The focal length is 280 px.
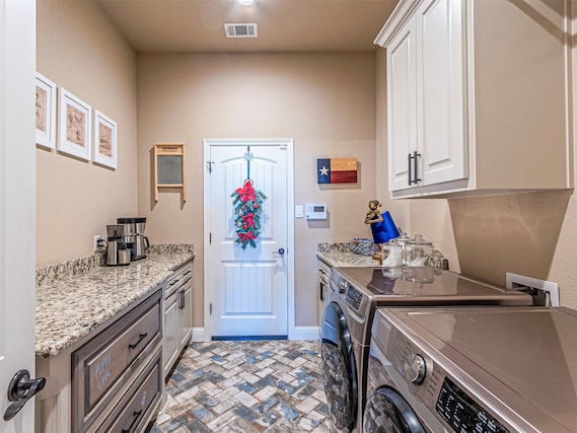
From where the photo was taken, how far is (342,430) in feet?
4.30

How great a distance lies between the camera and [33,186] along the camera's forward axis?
0.68 meters

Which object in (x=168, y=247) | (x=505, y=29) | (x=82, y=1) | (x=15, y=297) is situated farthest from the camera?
(x=168, y=247)

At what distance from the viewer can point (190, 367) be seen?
2373mm

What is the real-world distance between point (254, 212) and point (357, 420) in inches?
79.3

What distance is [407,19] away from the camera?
1.55 meters

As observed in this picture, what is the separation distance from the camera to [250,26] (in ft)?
8.19

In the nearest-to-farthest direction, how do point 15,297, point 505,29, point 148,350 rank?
1. point 15,297
2. point 505,29
3. point 148,350

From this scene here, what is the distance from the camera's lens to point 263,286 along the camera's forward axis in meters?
2.94

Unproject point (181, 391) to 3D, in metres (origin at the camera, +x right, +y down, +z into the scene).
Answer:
(-0.80, 1.30, 2.04)

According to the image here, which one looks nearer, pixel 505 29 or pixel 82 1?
pixel 505 29

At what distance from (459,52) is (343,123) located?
191 cm

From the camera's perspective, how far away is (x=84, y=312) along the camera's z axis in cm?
108

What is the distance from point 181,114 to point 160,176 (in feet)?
2.26

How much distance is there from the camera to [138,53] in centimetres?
285

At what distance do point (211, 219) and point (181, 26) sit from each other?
70.2 inches

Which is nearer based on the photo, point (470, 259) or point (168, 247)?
point (470, 259)

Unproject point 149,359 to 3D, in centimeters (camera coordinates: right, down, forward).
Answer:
(-78, 80, 155)

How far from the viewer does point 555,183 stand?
113 cm

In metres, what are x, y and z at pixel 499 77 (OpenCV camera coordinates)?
(0.79, -0.52, 1.10)

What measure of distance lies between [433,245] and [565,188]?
37.0 inches

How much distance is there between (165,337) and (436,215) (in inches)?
84.1
